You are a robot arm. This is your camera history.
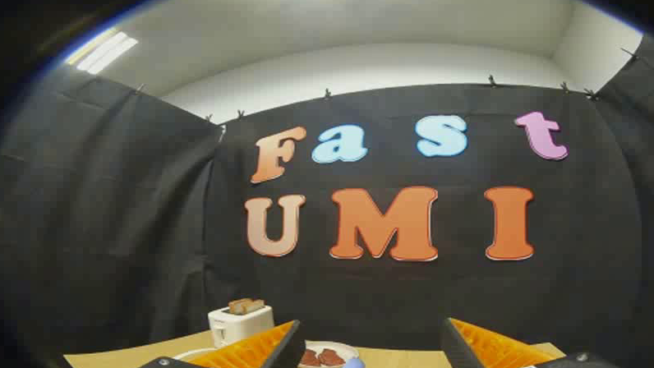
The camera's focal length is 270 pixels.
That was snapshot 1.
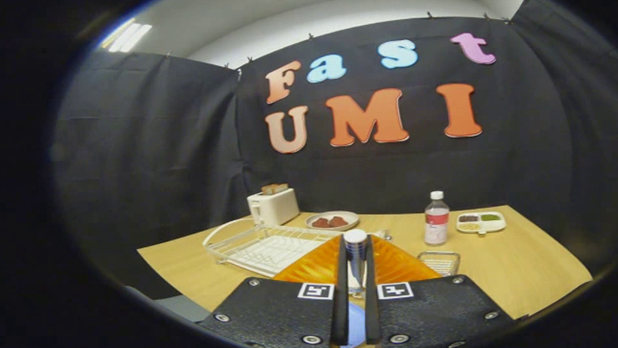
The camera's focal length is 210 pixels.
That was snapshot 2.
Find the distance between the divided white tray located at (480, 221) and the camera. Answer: Around 17.8 inches.
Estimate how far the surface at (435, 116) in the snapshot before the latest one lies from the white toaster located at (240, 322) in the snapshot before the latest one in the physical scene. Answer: Around 35.9 inches.
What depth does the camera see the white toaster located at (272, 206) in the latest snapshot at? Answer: Around 29.5 inches.
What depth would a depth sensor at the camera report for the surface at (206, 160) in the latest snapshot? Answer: Around 41.0 inches.
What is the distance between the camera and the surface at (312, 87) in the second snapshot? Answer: Around 35.5 inches.
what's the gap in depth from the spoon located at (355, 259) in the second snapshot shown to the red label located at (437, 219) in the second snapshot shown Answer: Around 11.0 inches.
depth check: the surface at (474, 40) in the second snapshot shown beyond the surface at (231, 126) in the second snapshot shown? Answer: No.
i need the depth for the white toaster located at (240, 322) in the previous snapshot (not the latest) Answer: Around 22.2 inches.
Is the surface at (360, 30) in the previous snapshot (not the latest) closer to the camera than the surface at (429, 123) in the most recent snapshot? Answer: No.
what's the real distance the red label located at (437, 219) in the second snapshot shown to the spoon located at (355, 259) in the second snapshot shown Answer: Around 15.2 inches.
